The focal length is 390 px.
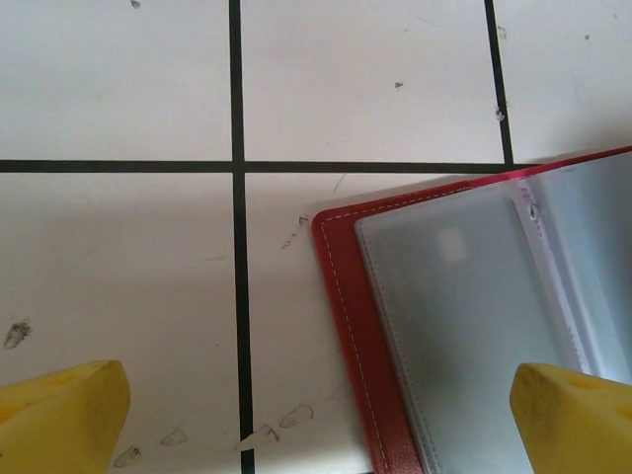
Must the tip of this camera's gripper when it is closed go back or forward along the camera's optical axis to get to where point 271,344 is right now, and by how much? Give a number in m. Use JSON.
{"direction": "forward", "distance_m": 0.027}

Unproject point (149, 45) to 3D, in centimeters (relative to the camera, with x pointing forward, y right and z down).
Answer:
(12.7, -5.4, -6.4)

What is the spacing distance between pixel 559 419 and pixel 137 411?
107mm

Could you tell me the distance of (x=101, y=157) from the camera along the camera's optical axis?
120 mm

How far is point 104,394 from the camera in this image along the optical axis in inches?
3.31

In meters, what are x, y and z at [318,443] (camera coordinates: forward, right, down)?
(0.119, 0.001, 0.063)

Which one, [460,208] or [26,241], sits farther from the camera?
[460,208]

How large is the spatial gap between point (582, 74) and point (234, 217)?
0.497 ft

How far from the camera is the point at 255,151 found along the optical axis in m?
0.129

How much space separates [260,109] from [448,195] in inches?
2.85

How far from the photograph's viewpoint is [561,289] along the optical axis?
14.2cm

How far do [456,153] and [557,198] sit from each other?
1.72 inches

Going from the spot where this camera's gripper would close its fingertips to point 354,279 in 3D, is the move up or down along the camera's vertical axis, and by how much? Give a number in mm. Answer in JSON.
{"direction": "up", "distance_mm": 21}

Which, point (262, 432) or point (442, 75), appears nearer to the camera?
point (262, 432)

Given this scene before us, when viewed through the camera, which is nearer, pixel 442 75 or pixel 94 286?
pixel 94 286

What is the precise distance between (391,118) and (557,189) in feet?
0.229

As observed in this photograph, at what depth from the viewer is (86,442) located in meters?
0.079

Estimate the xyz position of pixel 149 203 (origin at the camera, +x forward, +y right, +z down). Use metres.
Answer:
(0.120, -0.051, -0.011)

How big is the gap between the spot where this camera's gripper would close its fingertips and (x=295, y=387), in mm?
30

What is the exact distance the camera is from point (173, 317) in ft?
0.384

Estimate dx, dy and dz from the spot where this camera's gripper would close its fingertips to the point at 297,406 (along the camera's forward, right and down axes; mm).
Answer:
(26, -6, 17)

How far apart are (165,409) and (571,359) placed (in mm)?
137

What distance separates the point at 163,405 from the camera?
0.371 feet

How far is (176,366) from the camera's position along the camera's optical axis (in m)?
0.115

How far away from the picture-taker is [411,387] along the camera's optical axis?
0.126 metres
